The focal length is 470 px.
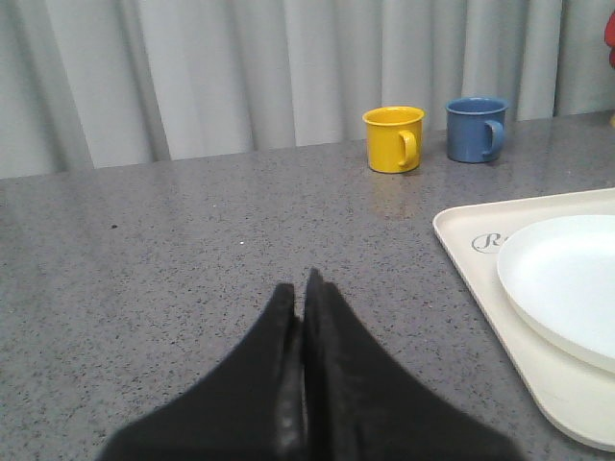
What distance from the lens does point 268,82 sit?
716 millimetres

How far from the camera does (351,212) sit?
52.6 cm

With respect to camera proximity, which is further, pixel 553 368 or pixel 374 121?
pixel 374 121

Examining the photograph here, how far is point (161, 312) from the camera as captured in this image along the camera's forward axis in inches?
15.61

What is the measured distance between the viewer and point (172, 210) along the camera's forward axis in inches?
22.75

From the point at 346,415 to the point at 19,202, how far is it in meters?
0.712

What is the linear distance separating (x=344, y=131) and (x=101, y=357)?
511mm

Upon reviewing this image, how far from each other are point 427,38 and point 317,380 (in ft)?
2.252

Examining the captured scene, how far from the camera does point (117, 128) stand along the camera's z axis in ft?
2.350

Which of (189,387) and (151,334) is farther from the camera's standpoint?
(151,334)

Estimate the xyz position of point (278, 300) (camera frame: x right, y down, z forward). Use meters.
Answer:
(-0.007, 0.022, 0.113)

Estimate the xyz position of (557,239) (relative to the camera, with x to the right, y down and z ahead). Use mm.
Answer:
(218, 27, 416)

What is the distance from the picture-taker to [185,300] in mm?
408

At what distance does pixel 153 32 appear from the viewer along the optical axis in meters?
0.657

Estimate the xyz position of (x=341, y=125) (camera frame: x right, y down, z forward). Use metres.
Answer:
(0.053, -0.133, 0.745)

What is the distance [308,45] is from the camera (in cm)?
68.8

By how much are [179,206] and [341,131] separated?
29.3cm

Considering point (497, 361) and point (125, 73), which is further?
point (125, 73)

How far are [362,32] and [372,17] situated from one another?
2.3 cm

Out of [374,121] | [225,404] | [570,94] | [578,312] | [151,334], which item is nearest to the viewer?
[225,404]

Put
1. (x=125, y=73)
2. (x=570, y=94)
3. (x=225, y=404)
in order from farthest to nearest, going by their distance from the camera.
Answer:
(x=570, y=94) > (x=125, y=73) > (x=225, y=404)

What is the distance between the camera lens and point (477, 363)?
31.3 cm
